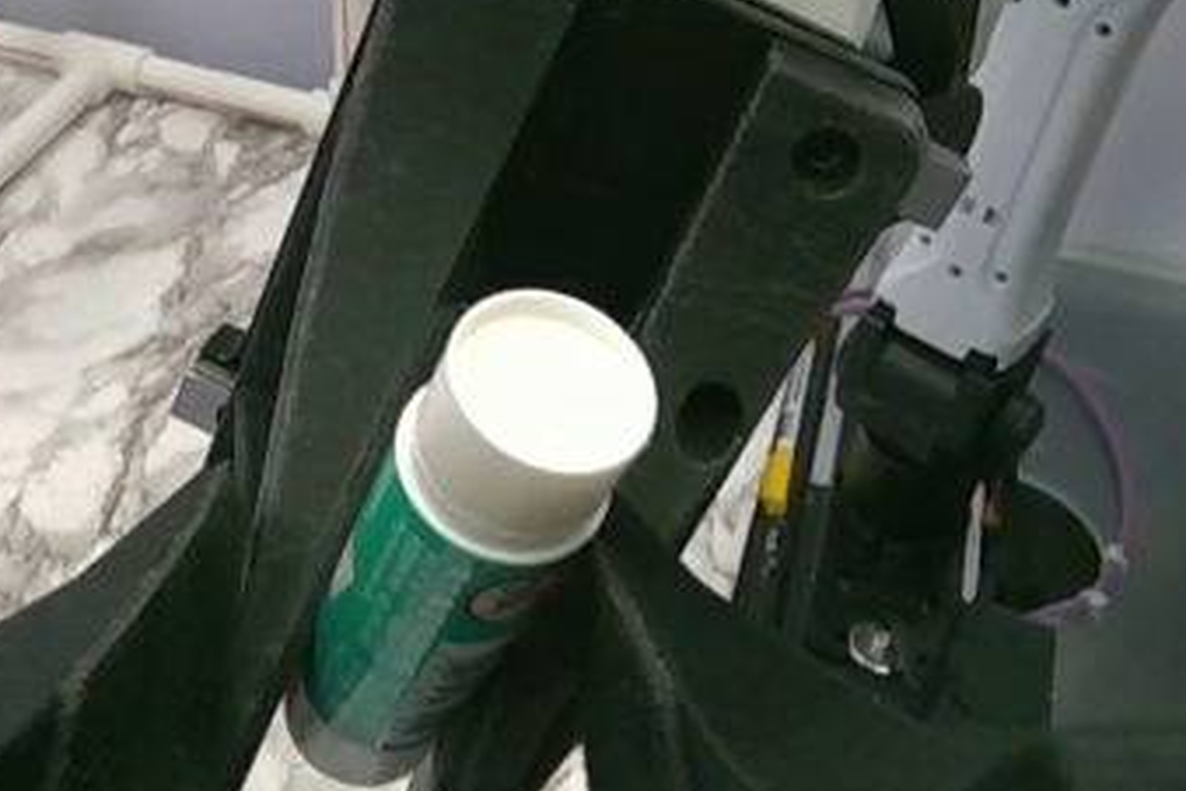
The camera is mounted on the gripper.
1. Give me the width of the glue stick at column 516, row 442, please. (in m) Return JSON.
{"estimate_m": 0.018}
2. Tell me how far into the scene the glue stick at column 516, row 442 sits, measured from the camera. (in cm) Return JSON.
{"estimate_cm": 10.6}
